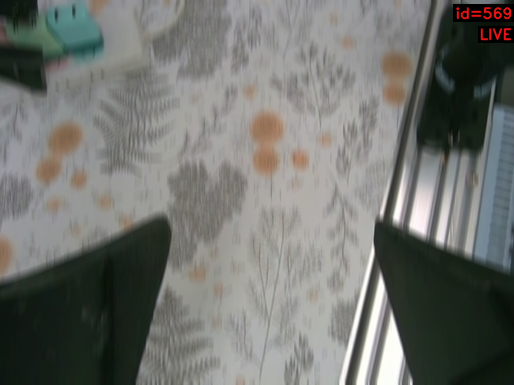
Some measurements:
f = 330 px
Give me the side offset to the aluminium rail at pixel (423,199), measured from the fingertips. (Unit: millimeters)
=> Right by 168 millimeters
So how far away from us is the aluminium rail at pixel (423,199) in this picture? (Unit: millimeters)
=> About 361 millimeters
